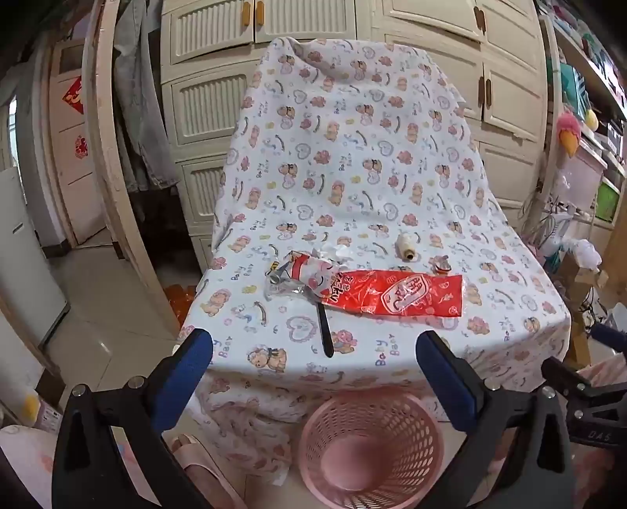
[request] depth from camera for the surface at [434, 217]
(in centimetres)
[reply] About 44.1 centimetres
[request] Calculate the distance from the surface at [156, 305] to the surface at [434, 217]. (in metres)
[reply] About 0.732 metres
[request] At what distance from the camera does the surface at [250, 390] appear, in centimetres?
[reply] About 31.0 centimetres
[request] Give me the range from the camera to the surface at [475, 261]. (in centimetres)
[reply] About 33.5 centimetres
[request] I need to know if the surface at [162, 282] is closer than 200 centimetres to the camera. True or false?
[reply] True
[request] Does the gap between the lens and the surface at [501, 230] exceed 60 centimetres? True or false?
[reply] False
